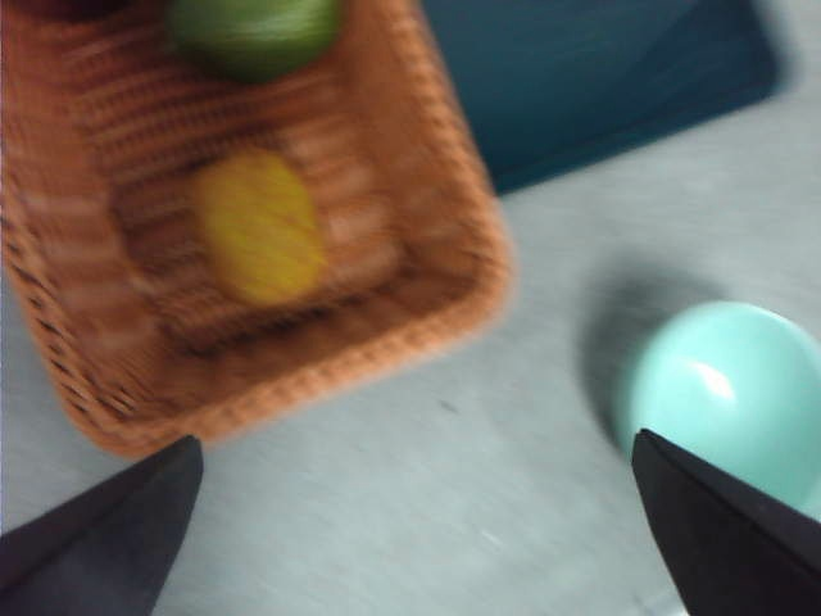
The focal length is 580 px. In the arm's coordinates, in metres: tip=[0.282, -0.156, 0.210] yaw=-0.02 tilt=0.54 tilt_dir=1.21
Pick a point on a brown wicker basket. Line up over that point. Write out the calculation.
Brown wicker basket: at (155, 359)
Spot straight below the gripper: (353, 417)
Gap right in the image ~ -0.093 m
Gap up in the image ~ 0.028 m
Image right, in the arm's axes = (cos(yaw), sin(yaw)) = (cos(-0.02), sin(-0.02)) = (1.000, -0.020)
Image up, in the arm's axes = (-sin(yaw), cos(yaw)) = (0.020, 1.000)
Move = gap right * image right + gap up * image up = -0.093 * (1.000, -0.020) + 0.028 * (0.020, 1.000) = (-0.092, 0.030) m
New position = tip + move = (0.282, -0.156) + (-0.092, 0.030) = (0.190, -0.126) m
Distance to move = sqrt((-0.092)**2 + 0.030**2) = 0.097 m
Lined up to begin with (within 0.02 m)? 0.097 >= 0.02, so no
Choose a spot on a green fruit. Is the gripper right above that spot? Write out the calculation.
Green fruit: at (252, 41)
Spot straight below the gripper: (353, 417)
Gap right in the image ~ -0.052 m
Gap up in the image ~ 0.169 m
Image right, in the arm's axes = (cos(yaw), sin(yaw)) = (cos(-0.02), sin(-0.02)) = (1.000, -0.020)
Image up, in the arm's axes = (-sin(yaw), cos(yaw)) = (0.020, 1.000)
Move = gap right * image right + gap up * image up = -0.052 * (1.000, -0.020) + 0.169 * (0.020, 1.000) = (-0.049, 0.170) m
New position = tip + move = (0.282, -0.156) + (-0.049, 0.170) = (0.233, 0.014) m
Distance to move = sqrt((-0.049)**2 + 0.170**2) = 0.177 m
Lined up (within 0.02 m)? 0.177 >= 0.02, so no
